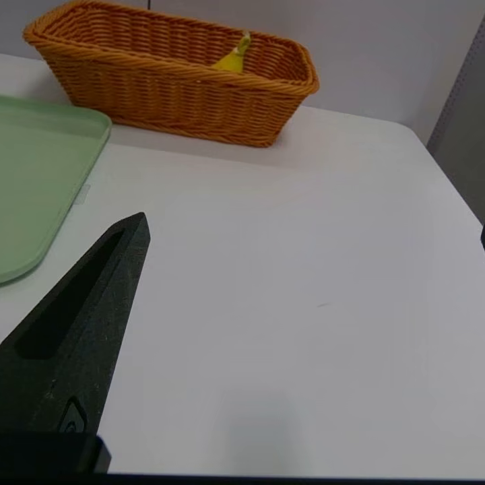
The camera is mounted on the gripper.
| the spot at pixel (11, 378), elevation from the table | 157 millimetres |
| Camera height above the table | 223 millimetres |
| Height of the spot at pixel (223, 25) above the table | 80 millimetres |
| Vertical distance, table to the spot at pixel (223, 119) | 25 millimetres |
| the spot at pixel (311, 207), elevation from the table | 0 millimetres |
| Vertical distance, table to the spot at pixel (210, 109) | 35 millimetres |
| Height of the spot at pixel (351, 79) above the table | 39 millimetres |
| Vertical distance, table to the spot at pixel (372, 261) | 0 millimetres |
